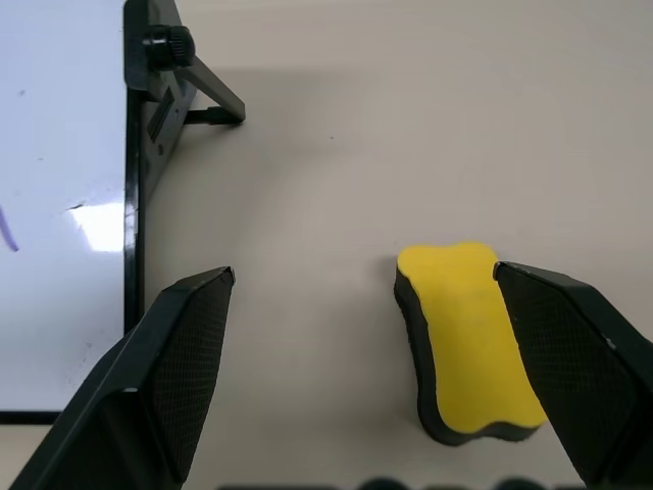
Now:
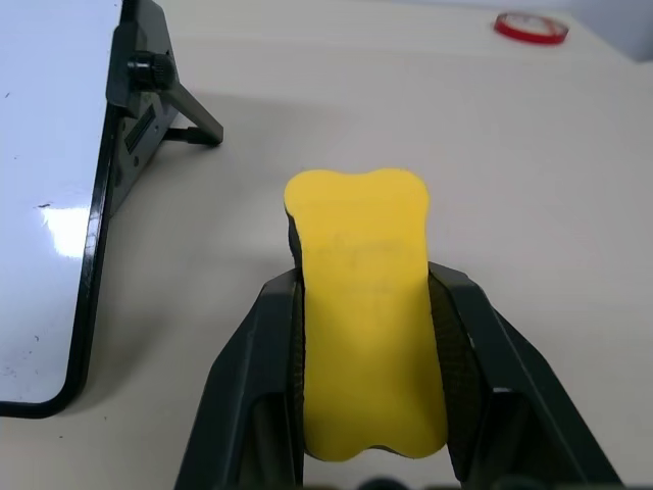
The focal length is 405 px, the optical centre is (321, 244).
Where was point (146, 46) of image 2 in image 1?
[159, 19]
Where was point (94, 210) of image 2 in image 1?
[128, 206]
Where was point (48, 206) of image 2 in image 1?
[81, 206]
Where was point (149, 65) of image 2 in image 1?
[166, 41]
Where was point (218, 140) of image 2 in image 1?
[241, 118]
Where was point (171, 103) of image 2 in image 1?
[192, 82]
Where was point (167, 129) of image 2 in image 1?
[187, 112]
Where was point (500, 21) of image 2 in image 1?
out of view
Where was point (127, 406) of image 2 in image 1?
hidden
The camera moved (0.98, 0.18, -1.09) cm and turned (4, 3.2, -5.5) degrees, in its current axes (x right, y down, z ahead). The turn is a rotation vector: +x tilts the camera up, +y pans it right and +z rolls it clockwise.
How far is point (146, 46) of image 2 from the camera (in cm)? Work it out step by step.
Same point in image 1: (159, 19)
Lens distortion: small
Corrected for the turn = (159, 19) rotated by (-4, -3.2, 5.5) degrees = (160, 35)
Parallax in x = 160 - 146 = 14 px
Pixels from centre = 160 - 321 = -161 px
Depth = (focal length * move right - pixels from centre * move ahead) / parallax = (405 * 0.98 - (-161) * (-1.09)) / 14 = (396.9 - 175.49) / 14 = 221.41 / 14 = 15.8 cm
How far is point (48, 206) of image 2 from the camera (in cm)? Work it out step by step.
Same point in image 1: (81, 206)
Lens distortion: small
Corrected for the turn = (81, 206) rotated by (-4, -3.2, 5.5) degrees = (55, 209)
Parallax in x = 55 - 48 = 7 px, too small to triangulate
Depth by eye: about 13.8 cm
